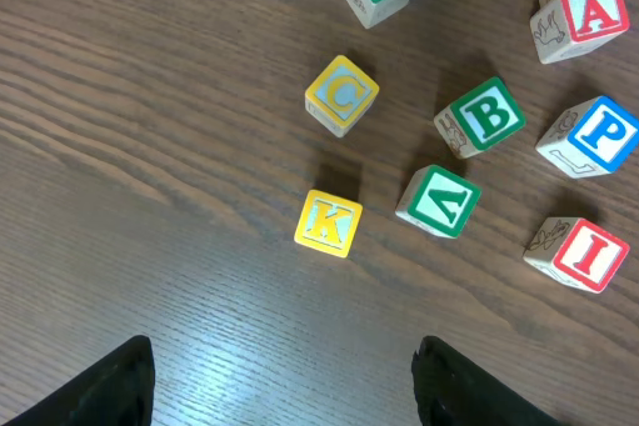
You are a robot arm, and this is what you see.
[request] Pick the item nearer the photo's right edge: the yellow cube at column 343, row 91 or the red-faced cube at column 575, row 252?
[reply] The red-faced cube.
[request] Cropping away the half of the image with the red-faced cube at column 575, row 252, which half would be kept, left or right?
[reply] Left.
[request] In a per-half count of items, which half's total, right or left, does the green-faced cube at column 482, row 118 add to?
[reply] Right.
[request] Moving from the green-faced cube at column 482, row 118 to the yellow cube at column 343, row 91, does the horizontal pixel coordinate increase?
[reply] No.
